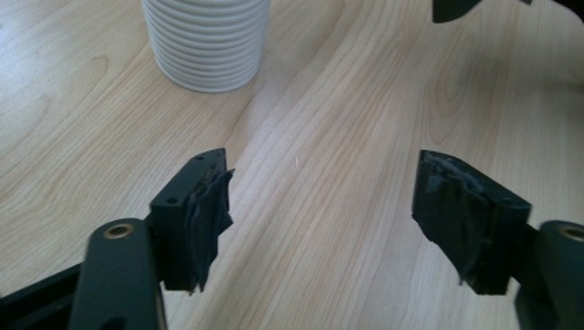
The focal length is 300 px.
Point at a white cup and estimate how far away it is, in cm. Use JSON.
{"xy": [207, 32], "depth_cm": 15.7}
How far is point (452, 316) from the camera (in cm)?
16.2
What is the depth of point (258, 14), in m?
0.164
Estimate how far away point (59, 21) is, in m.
0.200
